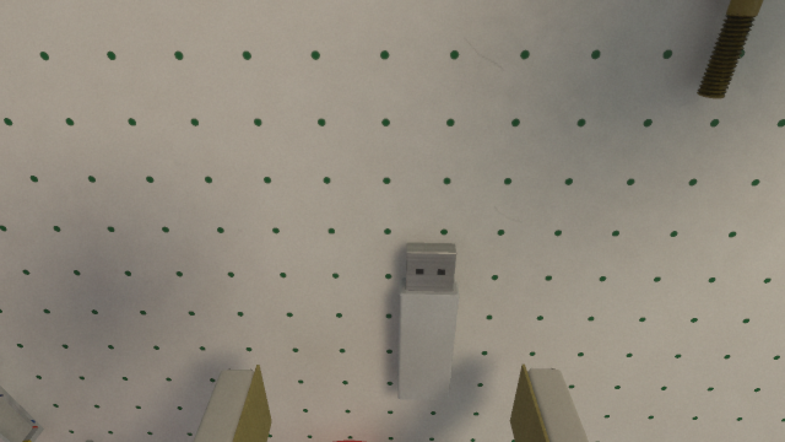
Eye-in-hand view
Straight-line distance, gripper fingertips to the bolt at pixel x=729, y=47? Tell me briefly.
4 inches from the fingertips.
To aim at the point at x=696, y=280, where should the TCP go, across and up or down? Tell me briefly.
You'd go 3 inches right and 1 inch up.
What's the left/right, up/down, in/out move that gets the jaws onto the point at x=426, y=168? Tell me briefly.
0 inches right, 2 inches up and 1 inch forward, relative to the hand.
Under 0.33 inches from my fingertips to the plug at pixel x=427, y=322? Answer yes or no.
no
